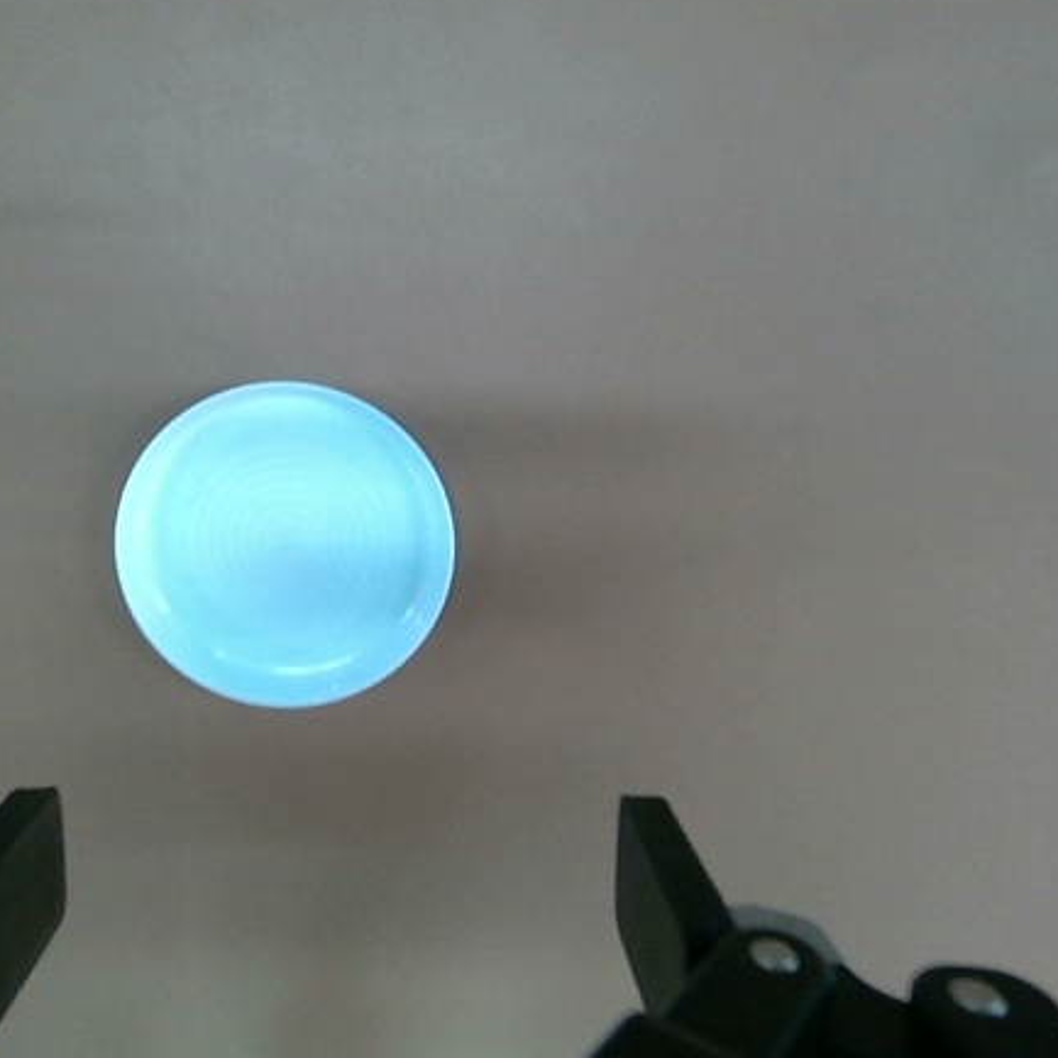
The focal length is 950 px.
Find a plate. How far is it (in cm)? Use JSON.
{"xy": [284, 543], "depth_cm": 53.6}
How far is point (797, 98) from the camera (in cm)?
49.5
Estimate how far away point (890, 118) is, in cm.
49.9
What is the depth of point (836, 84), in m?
0.494
